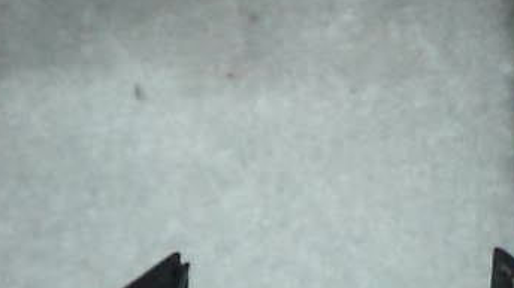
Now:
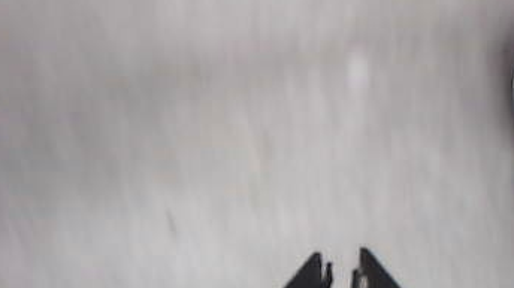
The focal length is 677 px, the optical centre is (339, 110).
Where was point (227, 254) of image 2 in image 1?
[200, 133]
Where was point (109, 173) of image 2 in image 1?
[70, 32]
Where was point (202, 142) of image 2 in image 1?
[179, 7]
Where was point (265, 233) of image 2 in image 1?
[242, 114]
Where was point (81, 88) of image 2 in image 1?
out of view
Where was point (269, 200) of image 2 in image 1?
[250, 79]
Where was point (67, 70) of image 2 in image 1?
out of view
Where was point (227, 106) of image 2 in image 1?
out of view
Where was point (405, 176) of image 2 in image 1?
[398, 67]
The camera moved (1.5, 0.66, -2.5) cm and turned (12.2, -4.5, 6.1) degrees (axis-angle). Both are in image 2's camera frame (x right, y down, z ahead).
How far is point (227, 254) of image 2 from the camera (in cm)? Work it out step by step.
Same point in image 1: (200, 133)
Lens distortion: small
Corrected for the turn = (200, 133) rotated by (-12.2, 4.5, -6.1) degrees = (262, 291)
Parallax in y = 291 - 254 = 37 px
Pixels from centre = 291 - 110 = 181 px
Depth = (focal length × move down - pixels from centre × move ahead) / parallax = (677 × 0.66 - 181 × (-2.5)) / 37 = (446.82 - (-452.5)) / 37 = 899.32 / 37 = 24.3 cm
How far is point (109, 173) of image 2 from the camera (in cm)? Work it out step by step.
Same point in image 1: (70, 32)
Lens distortion: small
Corrected for the turn = (70, 32) rotated by (-12.2, 4.5, -6.1) degrees = (130, 202)
Parallax in y = 202 - 173 = 29 px
Pixels from centre = 202 - 110 = 92 px
Depth = (focal length × move down - pixels from centre × move ahead) / parallax = (677 × 0.66 - 92 × (-2.5)) / 29 = (446.82 - (-230)) / 29 = 676.82 / 29 = 23.3 cm
